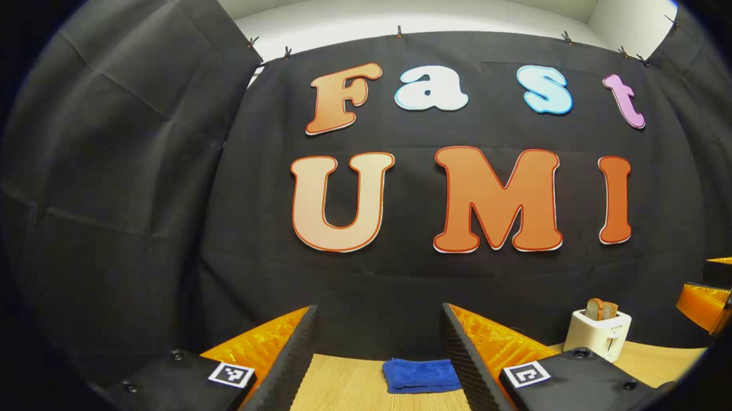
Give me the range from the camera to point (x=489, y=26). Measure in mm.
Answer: 884 millimetres
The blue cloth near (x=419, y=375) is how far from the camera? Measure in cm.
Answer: 49.7 centimetres
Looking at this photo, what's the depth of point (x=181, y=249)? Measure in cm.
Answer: 62.6 centimetres
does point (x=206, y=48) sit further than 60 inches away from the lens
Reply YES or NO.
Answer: NO
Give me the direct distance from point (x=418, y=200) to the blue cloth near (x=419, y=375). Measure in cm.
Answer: 52.6 centimetres
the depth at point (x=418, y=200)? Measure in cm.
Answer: 66.8 centimetres
